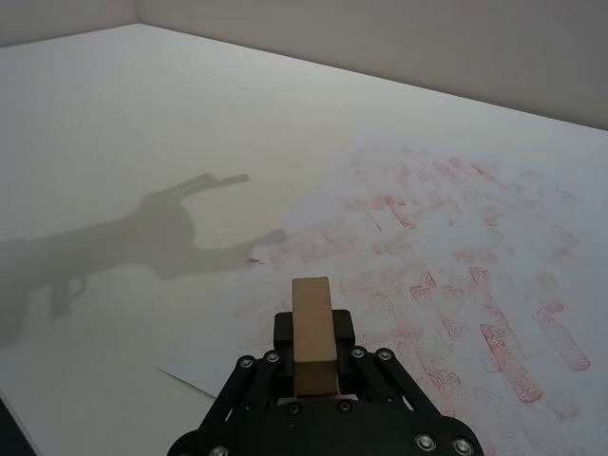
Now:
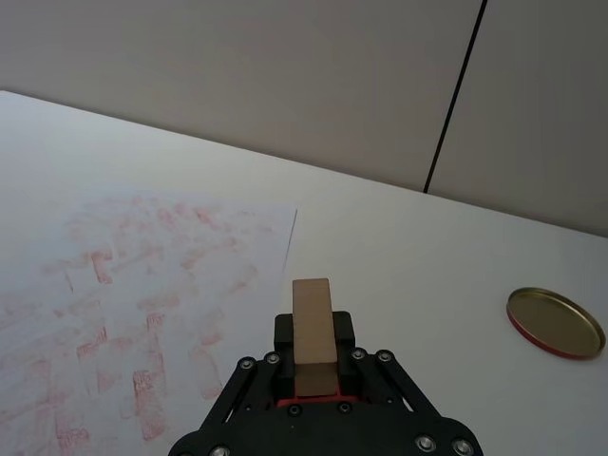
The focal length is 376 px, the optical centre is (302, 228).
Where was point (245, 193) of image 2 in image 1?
[523, 153]
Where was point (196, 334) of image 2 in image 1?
[532, 297]
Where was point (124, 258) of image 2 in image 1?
[419, 206]
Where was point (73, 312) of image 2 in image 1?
[389, 251]
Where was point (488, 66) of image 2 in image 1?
out of view
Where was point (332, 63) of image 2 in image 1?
out of view
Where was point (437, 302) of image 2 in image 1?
out of view
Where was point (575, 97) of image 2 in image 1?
out of view
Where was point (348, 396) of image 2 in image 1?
moved
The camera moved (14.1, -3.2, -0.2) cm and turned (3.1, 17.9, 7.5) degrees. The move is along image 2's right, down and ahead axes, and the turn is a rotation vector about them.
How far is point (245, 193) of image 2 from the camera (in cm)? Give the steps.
In image 1: (523, 153)
Lens distortion: small
With the camera's turn undone = (523, 153) rotated by (-3.1, -17.9, -7.5) degrees = (376, 164)
Parallax in x = 376 - 245 = 131 px
Pixels from centre = 376 - 302 = 74 px
Depth = (focal length * move right - pixels from centre * move ahead) / parallax = (376 * 14.1 - 74 * (-0.2)) / 131 = (5301.6 - (-14.8)) / 131 = 5316.4 / 131 = 40.6 cm
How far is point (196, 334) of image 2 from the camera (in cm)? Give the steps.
In image 1: (532, 297)
Lens distortion: small
With the camera's turn undone = (532, 297) rotated by (-3.1, -17.9, -7.5) degrees = (401, 288)
Parallax in x = 401 - 196 = 205 px
Pixels from centre = 401 - 302 = 99 px
Depth = (focal length * move right - pixels from centre * move ahead) / parallax = (376 * 14.1 - 99 * (-0.2)) / 205 = (5301.6 - (-19.8)) / 205 = 5321.4 / 205 = 26.0 cm
